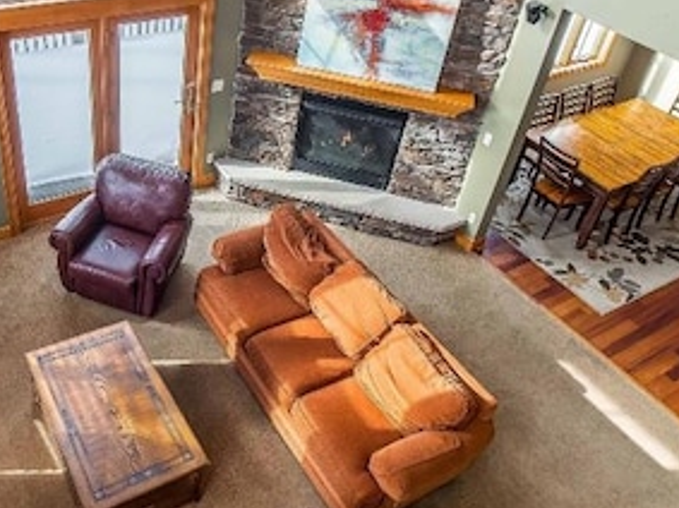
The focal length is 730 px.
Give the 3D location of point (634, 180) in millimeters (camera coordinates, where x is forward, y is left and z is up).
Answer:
(7064, -2606, 704)

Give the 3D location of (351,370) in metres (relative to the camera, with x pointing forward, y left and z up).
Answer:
(4.81, -0.04, -0.72)

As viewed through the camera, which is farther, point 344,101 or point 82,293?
point 344,101

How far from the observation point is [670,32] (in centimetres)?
490

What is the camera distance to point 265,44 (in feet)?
19.9

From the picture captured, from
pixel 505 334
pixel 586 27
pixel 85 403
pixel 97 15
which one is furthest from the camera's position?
pixel 586 27

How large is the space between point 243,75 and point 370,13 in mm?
1223

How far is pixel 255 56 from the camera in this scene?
6.07 meters

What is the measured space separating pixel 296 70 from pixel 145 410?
10.4ft

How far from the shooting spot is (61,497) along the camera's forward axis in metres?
4.23

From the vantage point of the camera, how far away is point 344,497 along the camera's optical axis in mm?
4198

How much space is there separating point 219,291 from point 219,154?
1954 millimetres

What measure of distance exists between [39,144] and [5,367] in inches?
75.1

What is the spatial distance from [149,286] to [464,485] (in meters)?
2.46

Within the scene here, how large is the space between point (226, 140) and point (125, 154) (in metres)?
1.05

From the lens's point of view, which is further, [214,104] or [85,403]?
[214,104]

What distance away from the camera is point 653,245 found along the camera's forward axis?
767 centimetres

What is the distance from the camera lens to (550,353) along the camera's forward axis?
6005mm

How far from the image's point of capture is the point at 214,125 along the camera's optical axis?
640 cm

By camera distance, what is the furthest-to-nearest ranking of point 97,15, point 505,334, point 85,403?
point 505,334 > point 97,15 > point 85,403

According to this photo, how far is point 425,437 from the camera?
13.8 ft

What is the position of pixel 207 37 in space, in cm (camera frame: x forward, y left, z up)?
(577, 110, 180)

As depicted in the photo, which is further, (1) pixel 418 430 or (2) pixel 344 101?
(2) pixel 344 101
